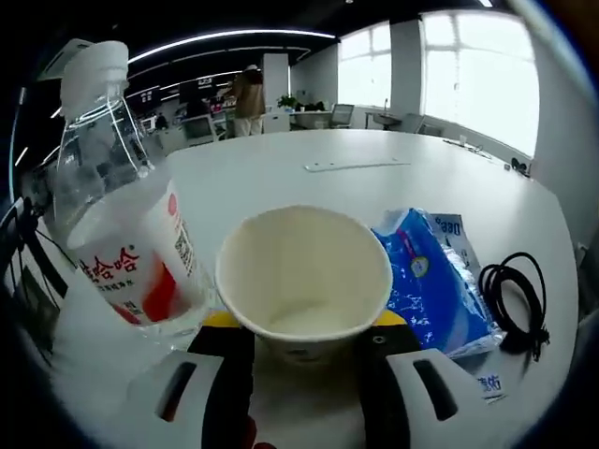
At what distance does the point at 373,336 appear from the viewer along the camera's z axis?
0.072 meters

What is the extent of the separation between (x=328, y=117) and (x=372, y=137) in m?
2.750

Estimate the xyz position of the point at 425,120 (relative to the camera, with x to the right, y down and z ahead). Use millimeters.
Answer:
(1689, -1452, 2136)

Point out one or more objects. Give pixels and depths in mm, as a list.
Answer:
- table (309,182): 335 mm
- flat strip (356,166): 413 mm

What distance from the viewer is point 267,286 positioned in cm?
10.4

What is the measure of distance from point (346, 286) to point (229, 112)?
8.792ft

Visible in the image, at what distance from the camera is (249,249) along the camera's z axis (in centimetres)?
9.2

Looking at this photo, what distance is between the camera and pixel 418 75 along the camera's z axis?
6.122 ft

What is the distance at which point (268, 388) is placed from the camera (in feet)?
0.284

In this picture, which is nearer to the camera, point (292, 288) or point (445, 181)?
point (292, 288)

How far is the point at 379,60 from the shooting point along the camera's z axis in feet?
8.123

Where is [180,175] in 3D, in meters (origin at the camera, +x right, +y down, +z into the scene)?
(-0.316, -0.120, 0.414)

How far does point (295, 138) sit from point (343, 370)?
0.729m

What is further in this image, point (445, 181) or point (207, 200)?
point (445, 181)

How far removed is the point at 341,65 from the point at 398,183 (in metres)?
4.798

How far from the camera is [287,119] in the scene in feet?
9.195

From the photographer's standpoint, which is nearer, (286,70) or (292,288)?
(292,288)

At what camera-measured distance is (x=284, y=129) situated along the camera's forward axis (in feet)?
9.367
